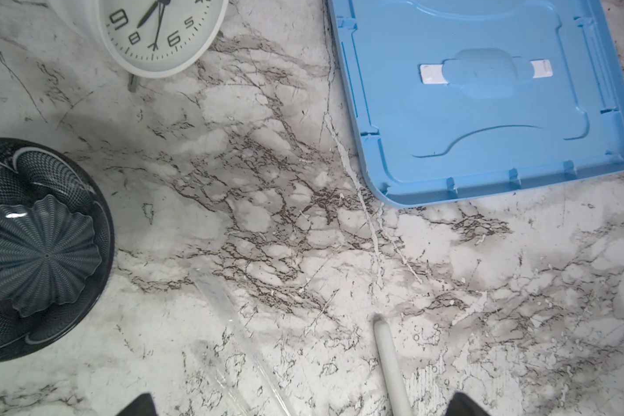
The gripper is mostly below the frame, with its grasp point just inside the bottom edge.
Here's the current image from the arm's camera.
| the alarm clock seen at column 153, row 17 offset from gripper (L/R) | Left by 95 mm |
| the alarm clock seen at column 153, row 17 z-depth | 198 mm |
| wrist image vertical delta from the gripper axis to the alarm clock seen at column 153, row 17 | Up by 126 mm |
